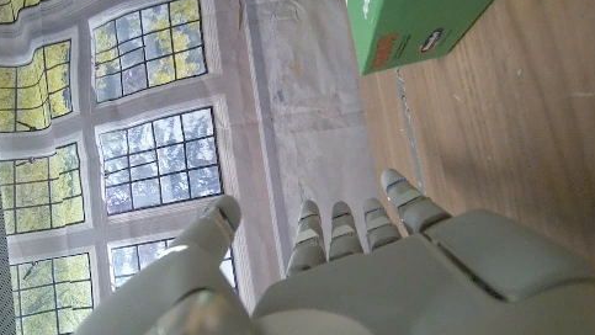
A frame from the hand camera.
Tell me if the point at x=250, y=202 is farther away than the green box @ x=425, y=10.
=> Yes
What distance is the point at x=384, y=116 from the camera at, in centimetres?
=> Around 36 centimetres.
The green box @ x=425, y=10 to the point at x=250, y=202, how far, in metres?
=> The distance is about 0.47 metres.
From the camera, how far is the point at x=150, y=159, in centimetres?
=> About 61 centimetres from the camera.
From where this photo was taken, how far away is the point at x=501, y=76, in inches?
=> Roughly 5 inches.
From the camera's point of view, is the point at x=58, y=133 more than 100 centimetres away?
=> No
